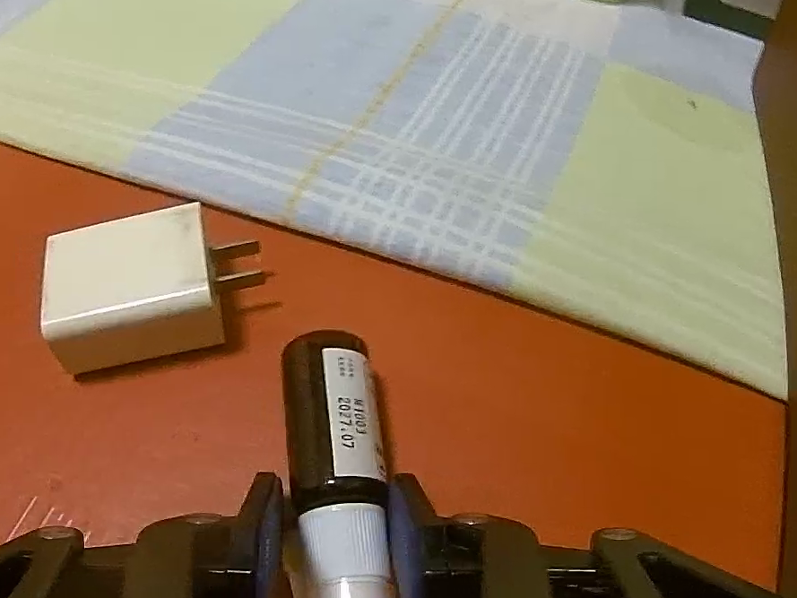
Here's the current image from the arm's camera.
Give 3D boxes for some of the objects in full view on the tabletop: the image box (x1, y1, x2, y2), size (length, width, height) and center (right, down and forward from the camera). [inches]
1. white power adapter: [40, 203, 265, 376]; [2.5, 1.5, 1.0]; [-2.8, -0.1, 7.5] in

